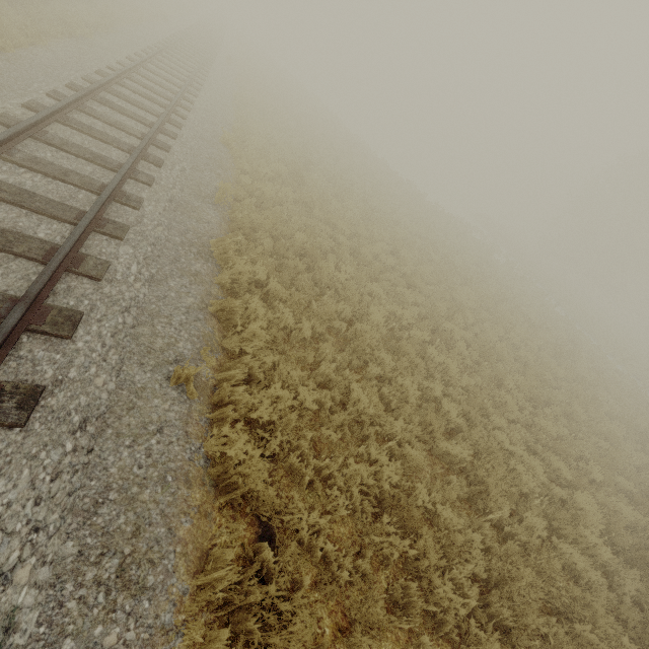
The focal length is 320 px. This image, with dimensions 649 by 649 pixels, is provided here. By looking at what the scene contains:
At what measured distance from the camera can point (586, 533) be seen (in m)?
6.36

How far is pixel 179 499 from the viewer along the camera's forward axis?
332cm

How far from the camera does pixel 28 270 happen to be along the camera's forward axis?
13.1 ft

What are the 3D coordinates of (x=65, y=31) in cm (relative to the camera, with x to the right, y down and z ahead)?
(-888, -1002, 1112)

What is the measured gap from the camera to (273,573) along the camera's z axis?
3551 millimetres

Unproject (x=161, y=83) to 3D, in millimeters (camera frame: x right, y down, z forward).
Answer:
(-5827, -8622, 11617)

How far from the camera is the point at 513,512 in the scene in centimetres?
659

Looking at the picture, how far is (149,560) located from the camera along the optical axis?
284 cm

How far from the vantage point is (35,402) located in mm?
3033

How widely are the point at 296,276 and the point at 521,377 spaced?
25.5ft

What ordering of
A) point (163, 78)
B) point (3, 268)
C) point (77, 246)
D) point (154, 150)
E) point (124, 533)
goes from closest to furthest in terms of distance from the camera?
point (124, 533) < point (3, 268) < point (77, 246) < point (154, 150) < point (163, 78)

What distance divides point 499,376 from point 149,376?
31.1 ft

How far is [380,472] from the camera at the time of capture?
5.07 meters

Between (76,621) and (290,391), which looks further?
(290,391)

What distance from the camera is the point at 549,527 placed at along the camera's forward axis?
20.9 feet

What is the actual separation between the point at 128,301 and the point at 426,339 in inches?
276

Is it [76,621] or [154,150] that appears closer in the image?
[76,621]

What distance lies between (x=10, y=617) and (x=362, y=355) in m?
5.86

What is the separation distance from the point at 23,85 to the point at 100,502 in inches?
359

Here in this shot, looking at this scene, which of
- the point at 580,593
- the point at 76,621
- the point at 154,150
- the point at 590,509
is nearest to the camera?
the point at 76,621

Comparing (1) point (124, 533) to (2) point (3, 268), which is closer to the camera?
(1) point (124, 533)
